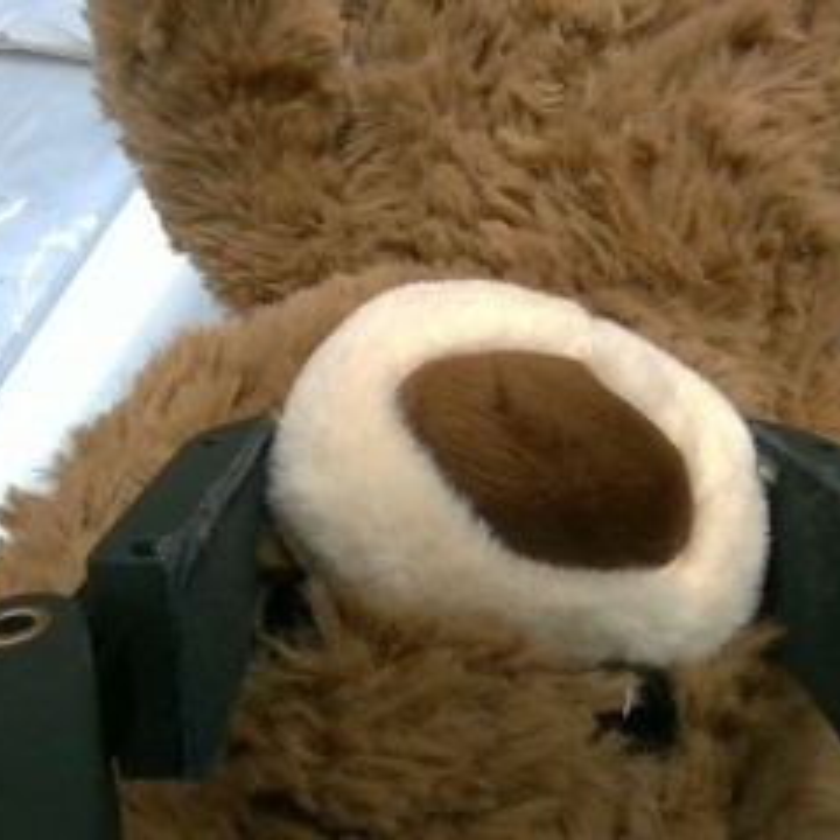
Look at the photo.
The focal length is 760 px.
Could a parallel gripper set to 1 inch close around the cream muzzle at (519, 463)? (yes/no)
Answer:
No
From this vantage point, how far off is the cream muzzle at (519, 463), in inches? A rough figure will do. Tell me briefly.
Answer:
4 inches from the camera.
